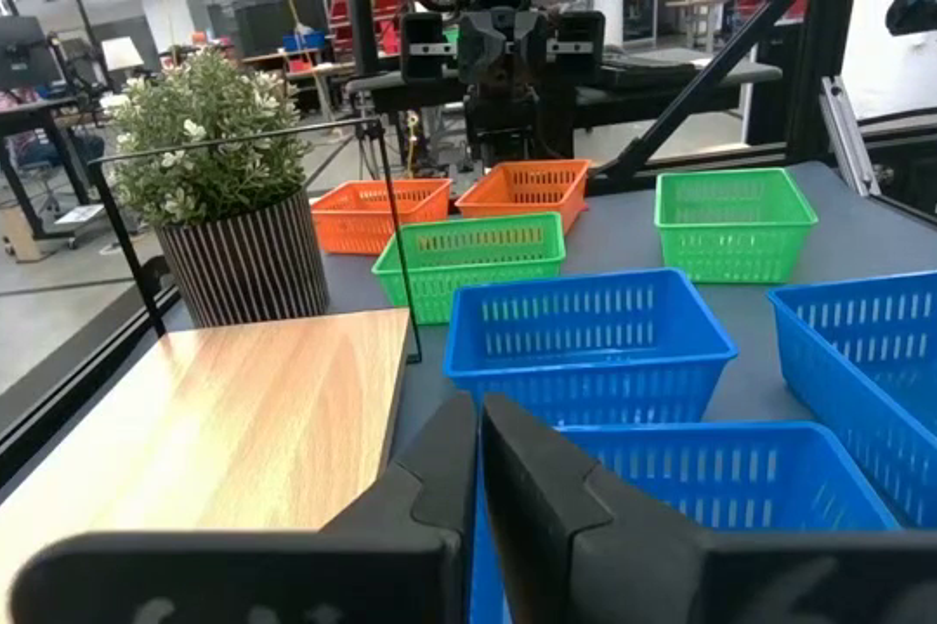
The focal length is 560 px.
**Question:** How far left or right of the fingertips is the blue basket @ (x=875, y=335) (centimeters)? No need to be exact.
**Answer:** 30cm right.

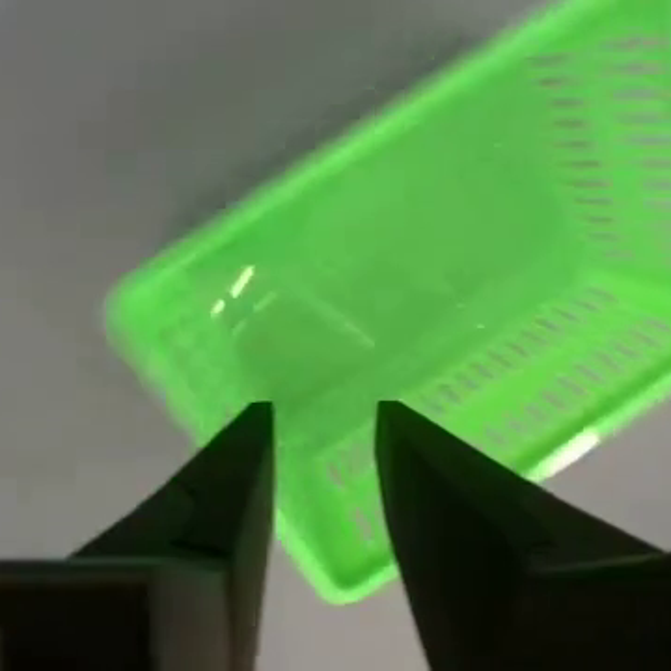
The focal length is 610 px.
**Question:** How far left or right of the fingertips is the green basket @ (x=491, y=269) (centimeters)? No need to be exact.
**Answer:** 6cm right.

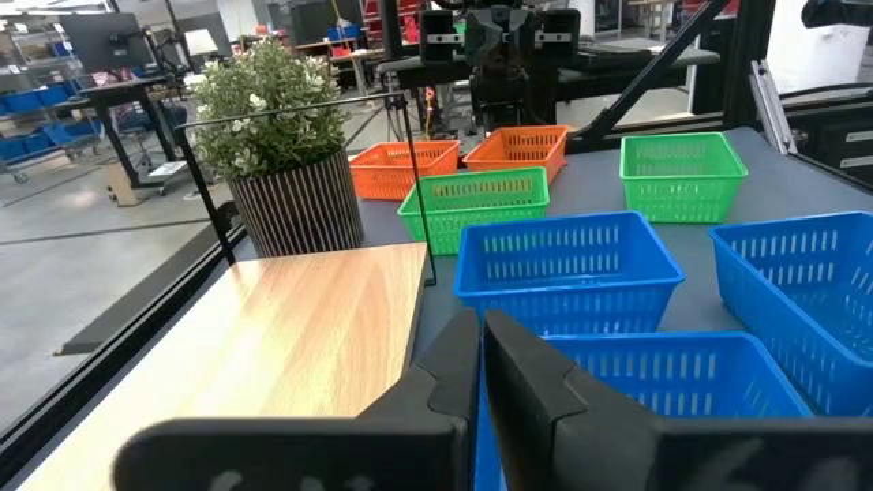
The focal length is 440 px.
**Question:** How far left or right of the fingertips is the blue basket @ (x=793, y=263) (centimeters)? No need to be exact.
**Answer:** 30cm right.

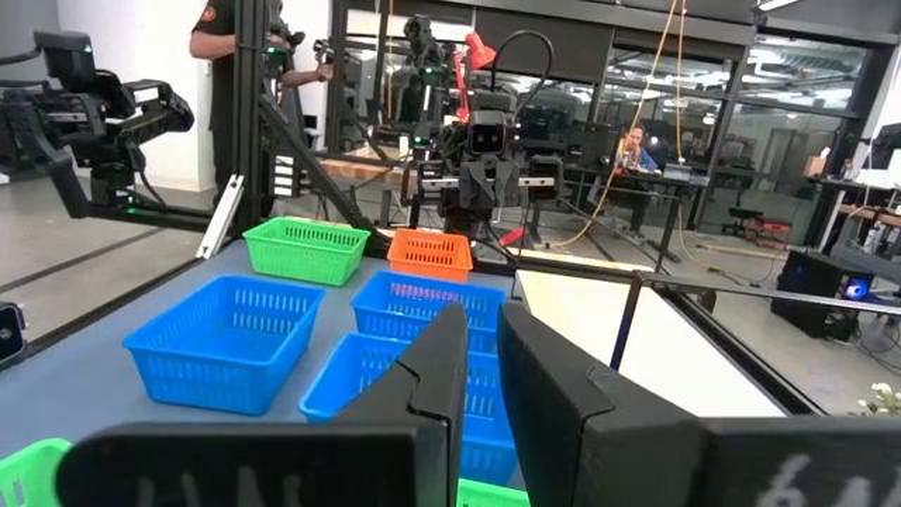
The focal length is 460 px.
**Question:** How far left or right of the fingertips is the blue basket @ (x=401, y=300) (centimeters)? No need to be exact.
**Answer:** 7cm left.

